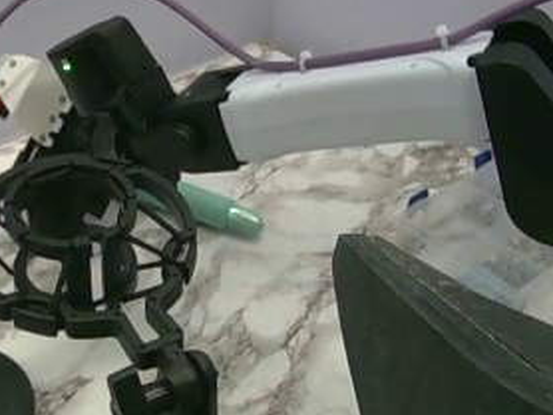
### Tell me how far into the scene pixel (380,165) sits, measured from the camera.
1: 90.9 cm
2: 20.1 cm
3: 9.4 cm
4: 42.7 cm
1

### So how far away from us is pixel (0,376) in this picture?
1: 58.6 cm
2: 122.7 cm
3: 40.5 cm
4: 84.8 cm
1

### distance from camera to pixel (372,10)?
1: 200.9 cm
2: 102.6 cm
2

